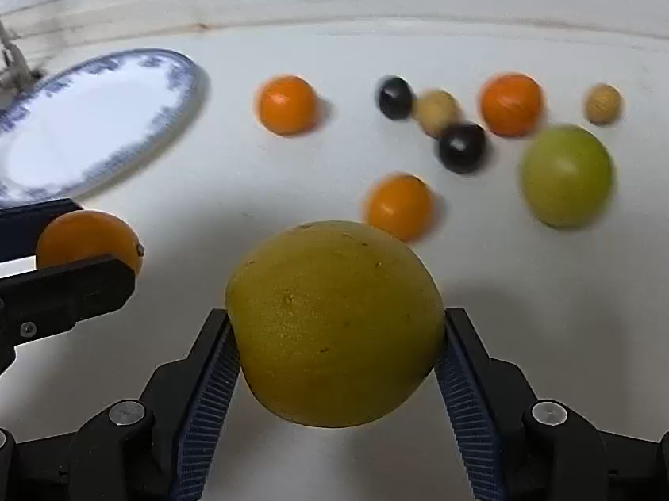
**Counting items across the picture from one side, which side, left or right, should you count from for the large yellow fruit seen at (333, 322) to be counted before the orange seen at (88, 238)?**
right

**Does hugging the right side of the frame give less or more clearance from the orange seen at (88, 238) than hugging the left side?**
more

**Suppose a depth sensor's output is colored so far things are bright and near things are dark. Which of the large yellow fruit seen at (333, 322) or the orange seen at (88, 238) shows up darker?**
the large yellow fruit

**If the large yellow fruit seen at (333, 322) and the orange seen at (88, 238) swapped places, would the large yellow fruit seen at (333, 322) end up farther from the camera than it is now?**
yes

